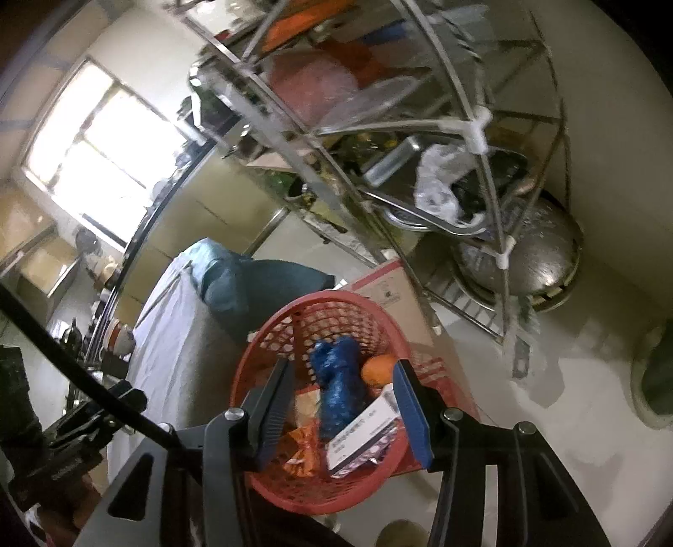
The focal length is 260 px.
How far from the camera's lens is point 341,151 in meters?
0.708

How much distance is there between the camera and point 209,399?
292 millimetres

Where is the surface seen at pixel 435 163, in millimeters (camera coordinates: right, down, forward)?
(164, -232, 387)

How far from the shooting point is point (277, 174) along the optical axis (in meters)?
1.516

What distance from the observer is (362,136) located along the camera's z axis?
2.227ft

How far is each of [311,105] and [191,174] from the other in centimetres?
129.8

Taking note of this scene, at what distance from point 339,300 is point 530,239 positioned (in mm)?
440

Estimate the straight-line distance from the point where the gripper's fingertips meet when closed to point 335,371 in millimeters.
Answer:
190

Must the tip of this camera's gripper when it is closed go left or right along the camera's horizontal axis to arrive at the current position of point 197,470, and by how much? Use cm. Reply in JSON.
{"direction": "left", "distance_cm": 4.9}

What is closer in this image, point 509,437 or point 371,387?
point 509,437

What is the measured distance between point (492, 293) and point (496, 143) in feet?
1.063

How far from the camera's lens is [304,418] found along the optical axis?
311mm

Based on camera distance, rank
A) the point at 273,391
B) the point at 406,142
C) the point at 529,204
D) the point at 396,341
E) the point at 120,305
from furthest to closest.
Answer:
1. the point at 120,305
2. the point at 406,142
3. the point at 529,204
4. the point at 396,341
5. the point at 273,391

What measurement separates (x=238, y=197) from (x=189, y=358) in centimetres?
149.6

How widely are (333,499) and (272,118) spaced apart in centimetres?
71.6

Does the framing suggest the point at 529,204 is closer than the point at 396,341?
No

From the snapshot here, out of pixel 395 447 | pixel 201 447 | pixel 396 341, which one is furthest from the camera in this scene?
pixel 396 341

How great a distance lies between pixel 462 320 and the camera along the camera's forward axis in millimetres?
700

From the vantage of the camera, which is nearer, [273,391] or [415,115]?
[273,391]

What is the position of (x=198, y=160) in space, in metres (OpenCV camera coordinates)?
(-0.903, -0.864, 1.294)

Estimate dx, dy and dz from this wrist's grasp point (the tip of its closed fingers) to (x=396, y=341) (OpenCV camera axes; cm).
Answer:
(4.5, 0.1, 8.3)

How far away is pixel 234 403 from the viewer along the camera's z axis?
0.293m

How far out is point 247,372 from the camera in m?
0.319

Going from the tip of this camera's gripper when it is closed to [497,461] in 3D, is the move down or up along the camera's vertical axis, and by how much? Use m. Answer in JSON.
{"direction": "down", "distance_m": 0.017}

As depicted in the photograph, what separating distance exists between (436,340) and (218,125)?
1818 mm

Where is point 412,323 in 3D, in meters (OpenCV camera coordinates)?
(0.101, 0.038, 0.356)

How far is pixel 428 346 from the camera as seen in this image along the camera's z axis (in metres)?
0.325
